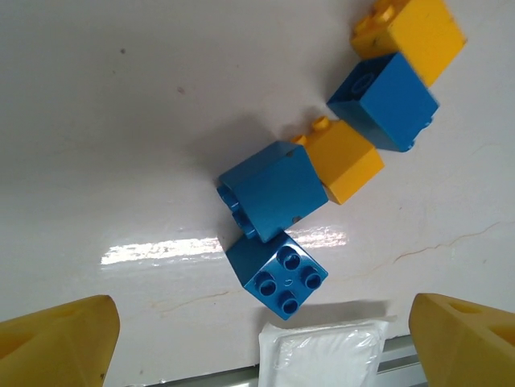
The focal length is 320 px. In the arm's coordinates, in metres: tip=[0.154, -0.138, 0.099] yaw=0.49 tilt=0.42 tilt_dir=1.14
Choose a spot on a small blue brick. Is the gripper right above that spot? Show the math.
Small blue brick: at (276, 270)
Going straight down, the gripper lands at: (210, 229)
Offset right in the image ≈ 0.023 m
Offset up in the image ≈ -0.011 m
Image right, in the arm's axes = (cos(yaw), sin(yaw)) = (cos(0.49), sin(0.49)) = (0.882, 0.471)
Image up, in the arm's axes = (-sin(yaw), cos(yaw)) = (-0.471, 0.882)
Move = offset right · image right + offset up · image up = 0.023 · (0.882, 0.471) + (-0.011) · (-0.471, 0.882) = (0.025, 0.001) m
Target = tip + move = (0.154, -0.138) + (0.025, 0.001) = (0.179, -0.137) m
Distance to move = √(0.025² + 0.001²) = 0.025 m
Lined up (within 0.02 m)? 0.025 ≥ 0.02, so no
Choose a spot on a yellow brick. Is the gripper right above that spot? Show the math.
Yellow brick: at (346, 160)
Going straight down, the gripper lands at: (210, 229)
Offset right in the image ≈ 0.062 m
Offset up in the image ≈ 0.037 m
Image right, in the arm's axes = (cos(yaw), sin(yaw)) = (cos(0.49), sin(0.49)) = (0.882, 0.471)
Image up, in the arm's axes = (-sin(yaw), cos(yaw)) = (-0.471, 0.882)
Move = offset right · image right + offset up · image up = 0.062 · (0.882, 0.471) + 0.037 · (-0.471, 0.882) = (0.037, 0.062) m
Target = tip + move = (0.154, -0.138) + (0.037, 0.062) = (0.191, -0.076) m
Distance to move = √(0.037² + 0.062²) = 0.072 m
Lined up (within 0.02 m)? 0.072 ≥ 0.02, so no
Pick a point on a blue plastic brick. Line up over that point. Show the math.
Blue plastic brick: at (383, 100)
Going straight down, the gripper lands at: (210, 229)
Offset right in the image ≈ 0.079 m
Offset up in the image ≈ 0.065 m
Image right, in the arm's axes = (cos(yaw), sin(yaw)) = (cos(0.49), sin(0.49)) = (0.882, 0.471)
Image up, in the arm's axes = (-sin(yaw), cos(yaw)) = (-0.471, 0.882)
Move = offset right · image right + offset up · image up = 0.079 · (0.882, 0.471) + 0.065 · (-0.471, 0.882) = (0.039, 0.095) m
Target = tip + move = (0.154, -0.138) + (0.039, 0.095) = (0.193, -0.043) m
Distance to move = √(0.039² + 0.095²) = 0.103 m
Lined up already (within 0.02 m)? 0.103 ≥ 0.02, so no
